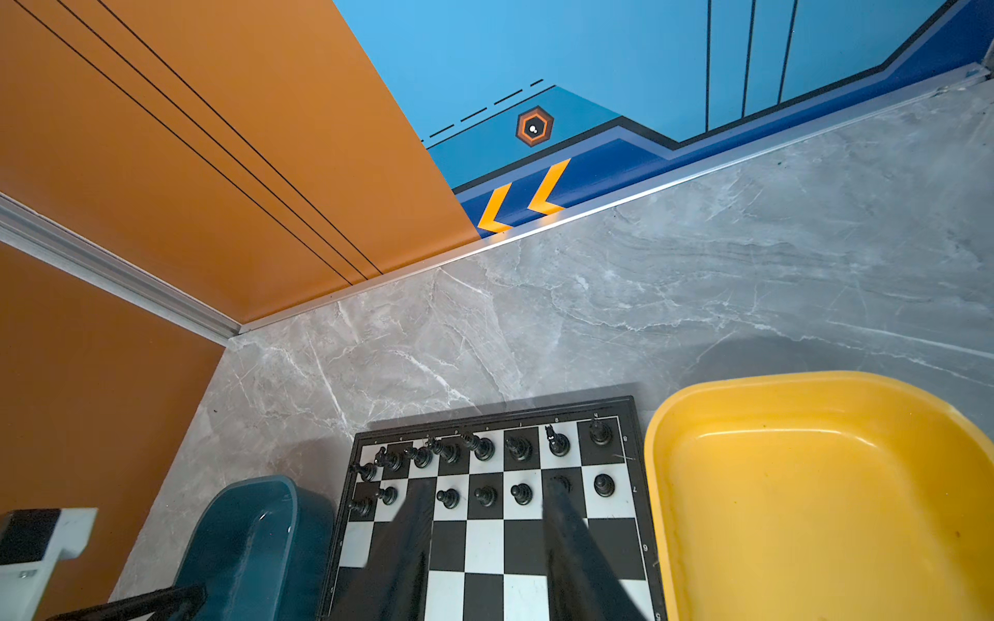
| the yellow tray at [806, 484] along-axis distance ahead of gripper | 9.6 centimeters |
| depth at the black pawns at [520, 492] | 28.5 centimeters |
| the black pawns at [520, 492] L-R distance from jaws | 3.1 centimeters right |
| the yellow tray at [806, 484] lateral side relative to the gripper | right |
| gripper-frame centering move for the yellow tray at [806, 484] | 22.2 centimeters right; 12.5 centimeters down |
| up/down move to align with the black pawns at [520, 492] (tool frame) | 17.2 centimeters down |
